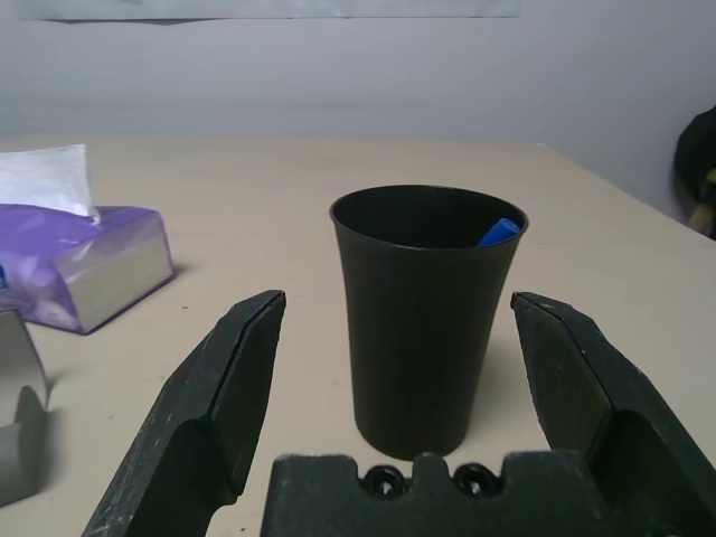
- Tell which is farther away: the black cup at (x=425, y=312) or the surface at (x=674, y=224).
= surface at (x=674, y=224)
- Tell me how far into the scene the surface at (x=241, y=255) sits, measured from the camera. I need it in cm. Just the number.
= 43.2
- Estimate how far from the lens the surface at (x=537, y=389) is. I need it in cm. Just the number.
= 10.7
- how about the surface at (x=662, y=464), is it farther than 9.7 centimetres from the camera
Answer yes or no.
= No.
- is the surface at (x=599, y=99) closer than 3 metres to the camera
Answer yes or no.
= Yes.
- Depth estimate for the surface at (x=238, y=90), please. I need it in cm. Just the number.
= 119.4
